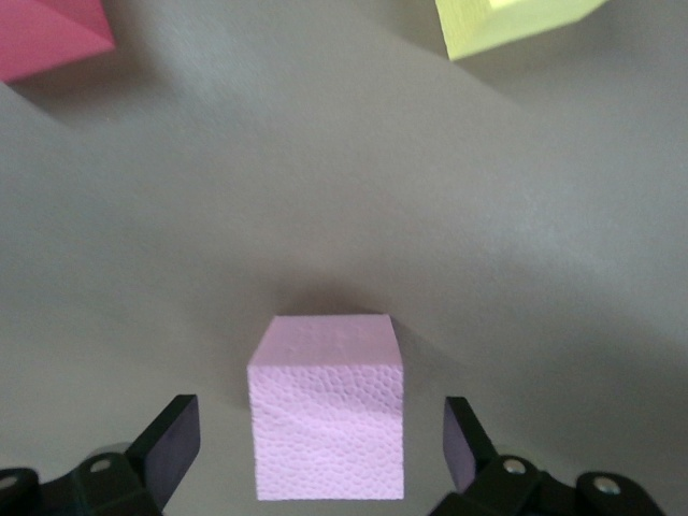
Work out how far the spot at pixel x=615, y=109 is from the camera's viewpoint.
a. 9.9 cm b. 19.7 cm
b. 19.7 cm
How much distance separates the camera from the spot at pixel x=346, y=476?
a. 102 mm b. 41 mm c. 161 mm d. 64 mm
c. 161 mm
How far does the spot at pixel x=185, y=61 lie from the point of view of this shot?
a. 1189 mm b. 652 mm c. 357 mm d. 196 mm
d. 196 mm
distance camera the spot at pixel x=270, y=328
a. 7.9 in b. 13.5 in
a. 7.9 in
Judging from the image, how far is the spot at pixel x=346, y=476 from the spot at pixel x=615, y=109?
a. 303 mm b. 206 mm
b. 206 mm
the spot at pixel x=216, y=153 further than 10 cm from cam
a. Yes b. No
a. Yes
